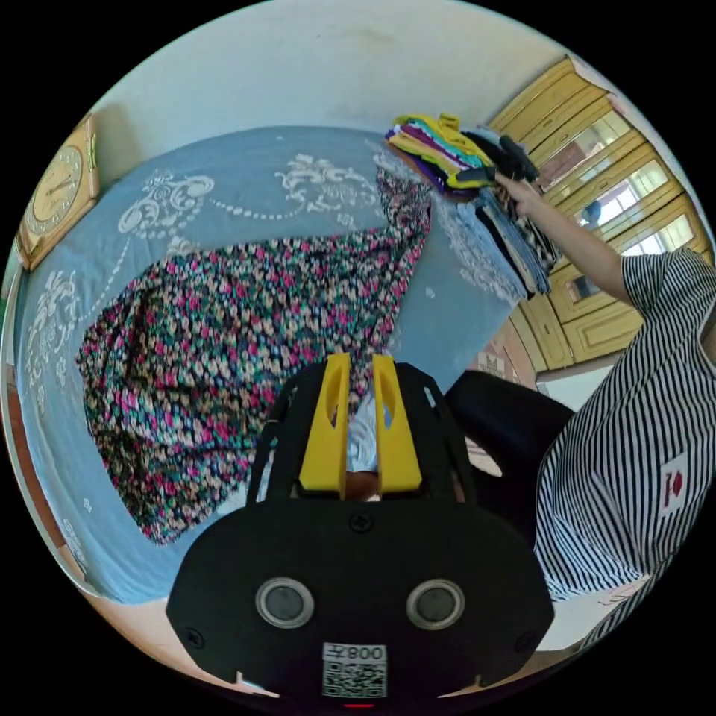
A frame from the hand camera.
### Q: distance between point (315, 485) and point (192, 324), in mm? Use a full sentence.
Measured in 3D, the distance from point (315, 485) to point (192, 324) is 296 mm.

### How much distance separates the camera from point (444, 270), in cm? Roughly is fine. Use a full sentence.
Measured from the camera, point (444, 270) is 44 cm away.

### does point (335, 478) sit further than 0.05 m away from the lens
Yep

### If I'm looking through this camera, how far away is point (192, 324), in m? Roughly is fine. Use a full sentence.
Measured from the camera, point (192, 324) is 0.23 m away.

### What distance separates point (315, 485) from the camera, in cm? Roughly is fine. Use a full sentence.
From the lens, point (315, 485) is about 6 cm away.

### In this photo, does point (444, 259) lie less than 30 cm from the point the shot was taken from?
Nope

